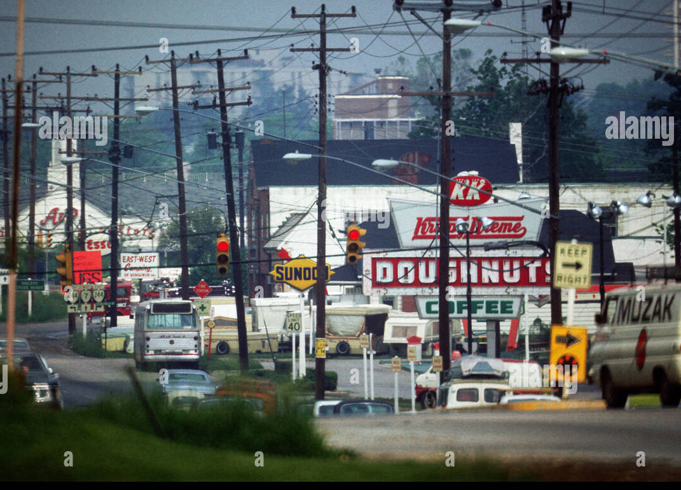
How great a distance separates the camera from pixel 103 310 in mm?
55849

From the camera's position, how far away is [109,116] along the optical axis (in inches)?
1857

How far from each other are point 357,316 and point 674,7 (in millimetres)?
35955

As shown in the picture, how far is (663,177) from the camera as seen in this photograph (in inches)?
2495

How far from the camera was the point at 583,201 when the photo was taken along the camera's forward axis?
6918 centimetres

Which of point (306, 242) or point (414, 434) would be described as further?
point (306, 242)

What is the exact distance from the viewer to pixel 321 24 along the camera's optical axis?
38.4 m

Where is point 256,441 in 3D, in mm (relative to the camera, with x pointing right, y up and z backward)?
(-1063, -2493, -12559)

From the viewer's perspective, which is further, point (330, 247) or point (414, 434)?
point (330, 247)

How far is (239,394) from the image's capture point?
13.6m

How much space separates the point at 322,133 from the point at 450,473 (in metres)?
29.7

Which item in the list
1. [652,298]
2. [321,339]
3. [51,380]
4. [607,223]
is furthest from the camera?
[607,223]

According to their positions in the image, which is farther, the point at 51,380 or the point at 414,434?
the point at 51,380

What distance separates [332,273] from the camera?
6305 cm

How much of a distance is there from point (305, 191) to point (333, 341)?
57.9ft

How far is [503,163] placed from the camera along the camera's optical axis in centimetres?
7604

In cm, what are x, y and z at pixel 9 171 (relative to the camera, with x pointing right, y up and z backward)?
(-1663, 369, -4990)

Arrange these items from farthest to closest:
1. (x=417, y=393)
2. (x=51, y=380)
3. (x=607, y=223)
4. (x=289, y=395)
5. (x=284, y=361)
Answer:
1. (x=607, y=223)
2. (x=284, y=361)
3. (x=417, y=393)
4. (x=51, y=380)
5. (x=289, y=395)

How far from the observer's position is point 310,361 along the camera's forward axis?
5766 cm

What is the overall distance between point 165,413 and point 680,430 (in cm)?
717

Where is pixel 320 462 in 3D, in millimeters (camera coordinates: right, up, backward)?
(-222, -2458, -11179)

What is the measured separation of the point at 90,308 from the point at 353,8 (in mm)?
21334

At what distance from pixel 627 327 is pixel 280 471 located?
30.1ft
